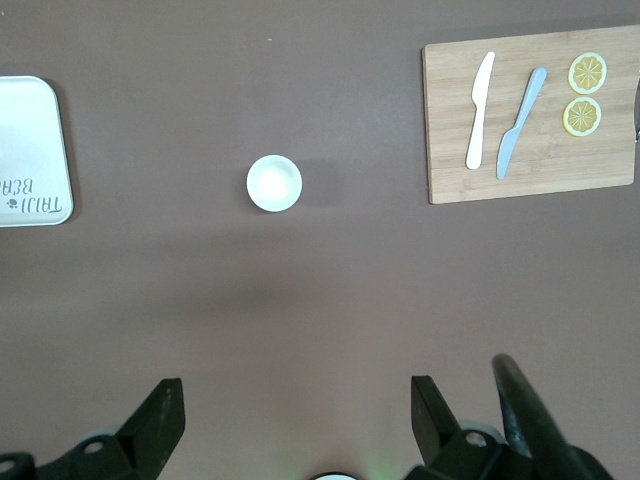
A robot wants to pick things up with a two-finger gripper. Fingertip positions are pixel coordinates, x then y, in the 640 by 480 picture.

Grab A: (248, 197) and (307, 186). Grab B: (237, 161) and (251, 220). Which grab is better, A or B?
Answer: A

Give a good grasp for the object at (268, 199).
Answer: [[266, 153], [285, 212]]

